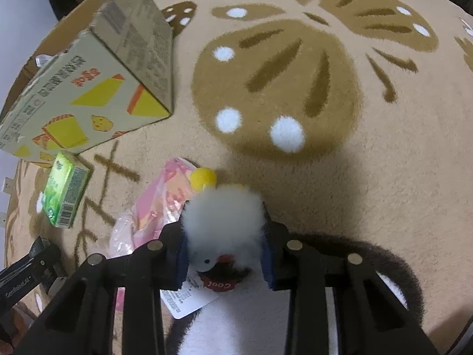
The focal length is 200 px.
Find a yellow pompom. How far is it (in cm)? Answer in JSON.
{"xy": [203, 178], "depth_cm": 11.6}
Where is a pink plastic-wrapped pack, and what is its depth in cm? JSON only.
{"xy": [156, 209], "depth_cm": 12.3}
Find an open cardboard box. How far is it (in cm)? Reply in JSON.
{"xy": [92, 93], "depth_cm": 12.9}
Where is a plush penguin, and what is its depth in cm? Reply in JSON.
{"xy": [221, 223], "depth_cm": 8.6}
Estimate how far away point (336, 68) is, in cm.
14.5
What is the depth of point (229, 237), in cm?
8.4
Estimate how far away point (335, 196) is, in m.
0.11
